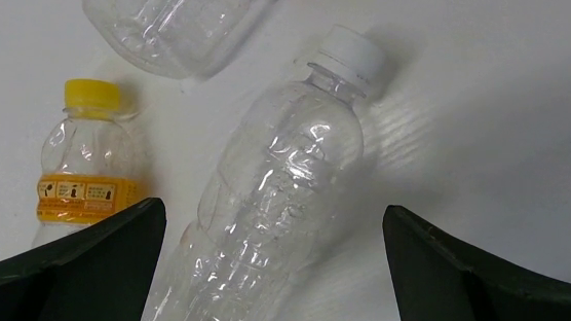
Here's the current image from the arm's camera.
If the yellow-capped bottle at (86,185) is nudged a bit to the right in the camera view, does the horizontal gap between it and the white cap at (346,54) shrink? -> yes
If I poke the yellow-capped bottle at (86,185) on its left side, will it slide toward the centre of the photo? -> yes
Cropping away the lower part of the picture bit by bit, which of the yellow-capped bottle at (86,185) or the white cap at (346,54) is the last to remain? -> the white cap
